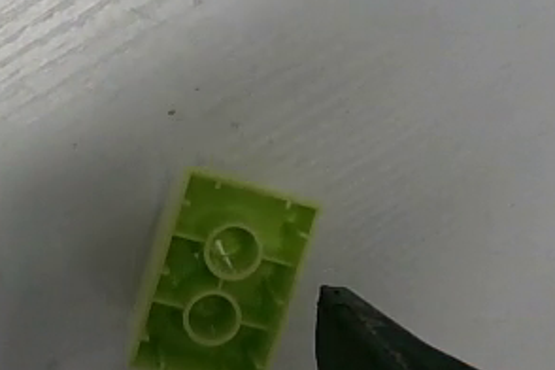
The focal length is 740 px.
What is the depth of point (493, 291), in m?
0.194
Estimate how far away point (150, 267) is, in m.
0.179
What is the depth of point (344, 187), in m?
0.185
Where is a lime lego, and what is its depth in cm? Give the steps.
Pixel: (221, 285)
Endpoints: (152, 264), (288, 302)
Apparent size = √((288 - 152)² + (302 - 264)²) = 141 px
Physical size ≈ 3.2 cm
Depth = focal length · physical size / apparent size = 740 · 3.2 / 141 = 16.8 cm
